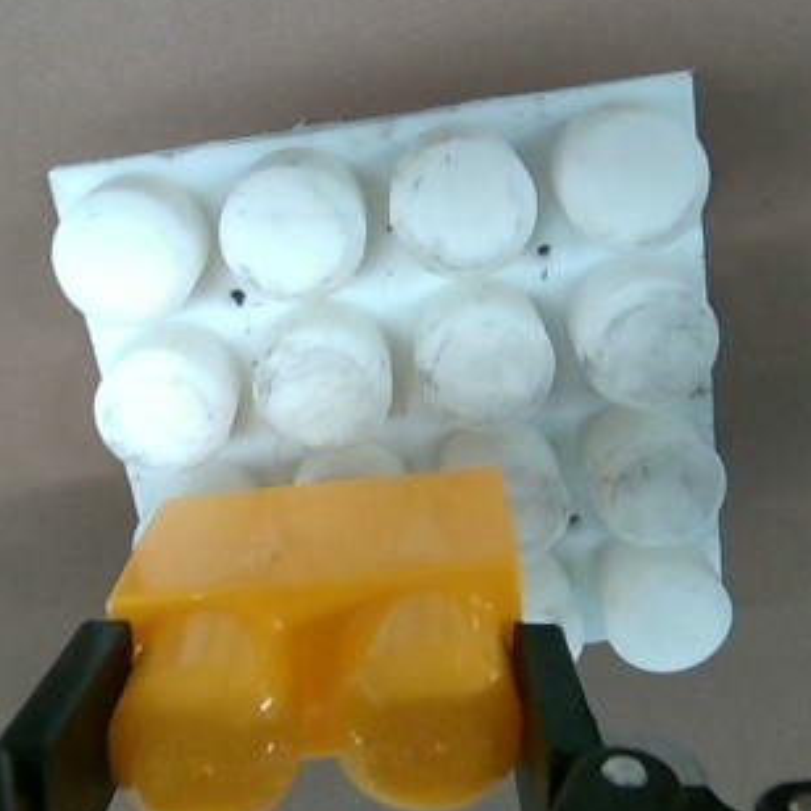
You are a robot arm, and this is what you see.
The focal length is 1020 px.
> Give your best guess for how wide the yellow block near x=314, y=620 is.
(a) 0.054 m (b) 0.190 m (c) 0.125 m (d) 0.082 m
a
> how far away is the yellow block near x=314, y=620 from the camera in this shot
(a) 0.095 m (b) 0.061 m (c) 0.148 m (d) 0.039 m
c
